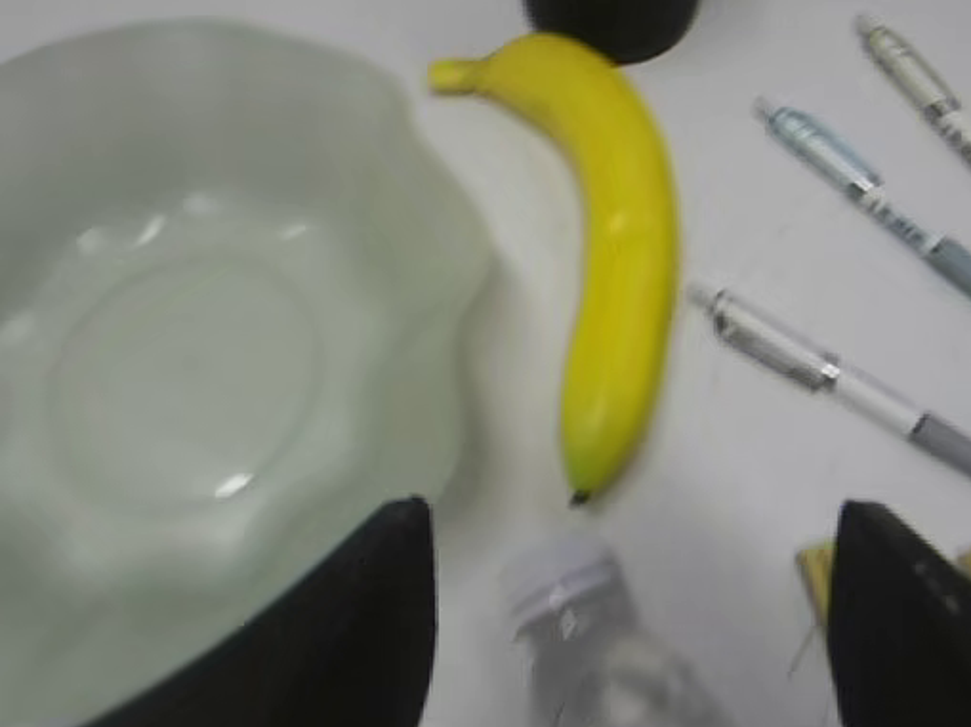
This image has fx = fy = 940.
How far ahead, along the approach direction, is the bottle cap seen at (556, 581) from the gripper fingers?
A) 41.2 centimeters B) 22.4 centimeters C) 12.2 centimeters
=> C)
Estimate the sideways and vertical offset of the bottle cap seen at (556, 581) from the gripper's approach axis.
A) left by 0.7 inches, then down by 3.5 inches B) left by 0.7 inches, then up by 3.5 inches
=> A)
